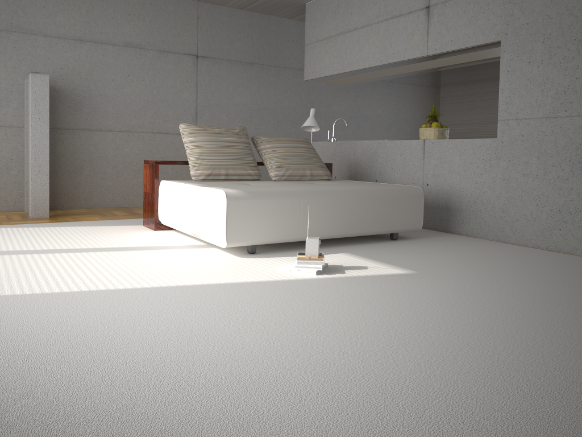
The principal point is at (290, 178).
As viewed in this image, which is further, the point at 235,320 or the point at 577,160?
the point at 577,160

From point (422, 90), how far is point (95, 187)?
6718mm

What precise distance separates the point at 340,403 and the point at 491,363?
0.71 m

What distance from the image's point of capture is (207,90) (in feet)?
25.9

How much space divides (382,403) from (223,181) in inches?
147

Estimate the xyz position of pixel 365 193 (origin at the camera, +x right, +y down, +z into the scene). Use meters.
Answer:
(0.67, 0.13, 4.53)

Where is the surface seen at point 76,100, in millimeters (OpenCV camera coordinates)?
(-2943, -1066, 6892)

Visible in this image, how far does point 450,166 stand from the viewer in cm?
541

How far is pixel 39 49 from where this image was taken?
6.62 metres

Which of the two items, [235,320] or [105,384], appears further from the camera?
[235,320]

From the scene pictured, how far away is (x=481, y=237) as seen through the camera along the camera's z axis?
5.10 metres

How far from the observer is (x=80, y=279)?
3.11m

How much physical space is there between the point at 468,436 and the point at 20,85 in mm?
6768

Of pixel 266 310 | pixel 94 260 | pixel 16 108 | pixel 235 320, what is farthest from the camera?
pixel 16 108

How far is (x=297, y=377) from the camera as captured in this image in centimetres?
180

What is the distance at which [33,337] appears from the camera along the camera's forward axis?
6.99ft

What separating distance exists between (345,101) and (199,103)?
291cm

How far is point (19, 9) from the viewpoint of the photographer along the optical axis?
6479 mm

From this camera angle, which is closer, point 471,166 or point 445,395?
point 445,395

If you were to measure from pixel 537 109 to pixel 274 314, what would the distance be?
3.38 meters

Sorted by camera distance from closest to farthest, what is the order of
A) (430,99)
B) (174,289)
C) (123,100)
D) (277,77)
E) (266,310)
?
(266,310) < (174,289) < (123,100) < (277,77) < (430,99)

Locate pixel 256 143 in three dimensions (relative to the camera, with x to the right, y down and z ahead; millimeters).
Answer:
(-397, -392, 5707)

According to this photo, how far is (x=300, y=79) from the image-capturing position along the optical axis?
28.9 ft
